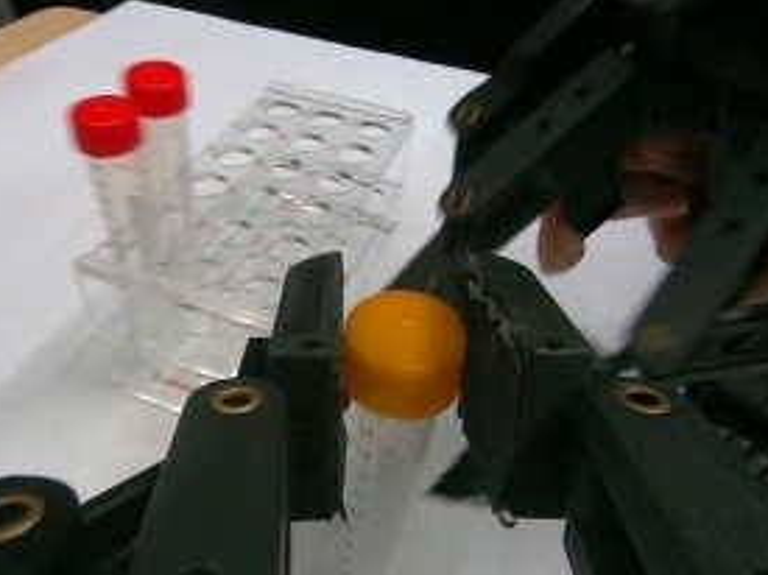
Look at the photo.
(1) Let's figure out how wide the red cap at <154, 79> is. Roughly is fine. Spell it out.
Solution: two centimetres
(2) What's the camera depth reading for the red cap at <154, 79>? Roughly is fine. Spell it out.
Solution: twenty centimetres
